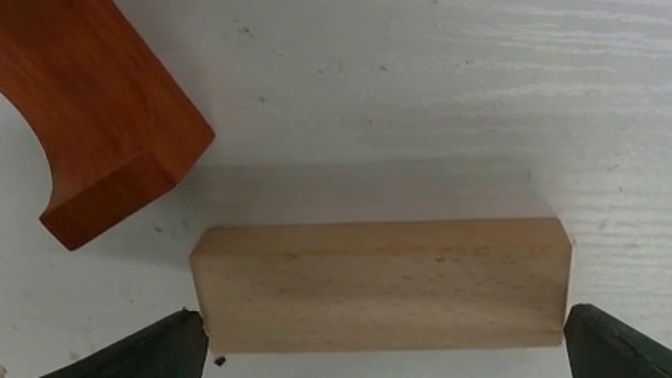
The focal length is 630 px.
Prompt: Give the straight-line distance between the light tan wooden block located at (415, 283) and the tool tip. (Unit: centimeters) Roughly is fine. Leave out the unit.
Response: 1

